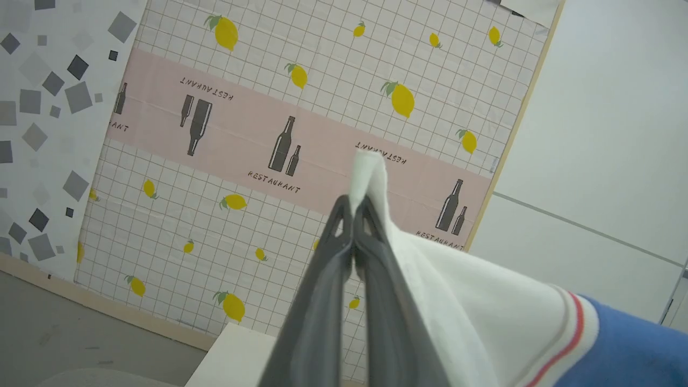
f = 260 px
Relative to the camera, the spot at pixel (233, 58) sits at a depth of 80.3 centimetres.
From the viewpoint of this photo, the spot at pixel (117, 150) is 82.0 centimetres away.
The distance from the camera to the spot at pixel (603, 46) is 101.0 centimetres.
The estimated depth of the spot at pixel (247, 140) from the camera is 83.0 centimetres.
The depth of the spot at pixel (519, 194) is 108.8 centimetres.
